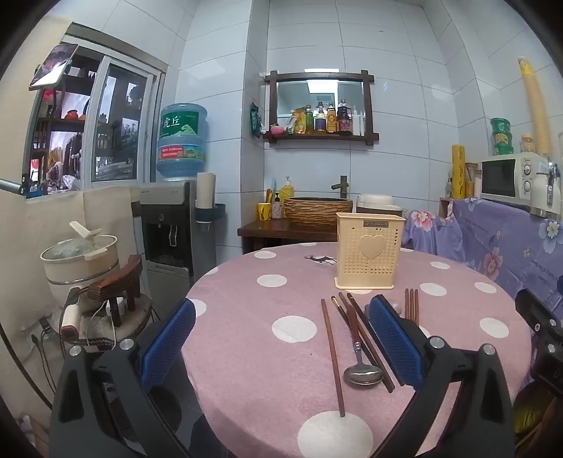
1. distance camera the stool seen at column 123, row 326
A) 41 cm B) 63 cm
A
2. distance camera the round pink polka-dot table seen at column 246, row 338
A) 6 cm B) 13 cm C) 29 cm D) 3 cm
C
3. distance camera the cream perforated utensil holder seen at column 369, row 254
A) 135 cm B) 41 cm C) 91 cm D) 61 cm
B
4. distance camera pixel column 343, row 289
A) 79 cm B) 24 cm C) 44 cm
C
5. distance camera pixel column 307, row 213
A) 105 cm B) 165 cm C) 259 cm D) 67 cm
A
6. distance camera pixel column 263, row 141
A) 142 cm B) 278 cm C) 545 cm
A
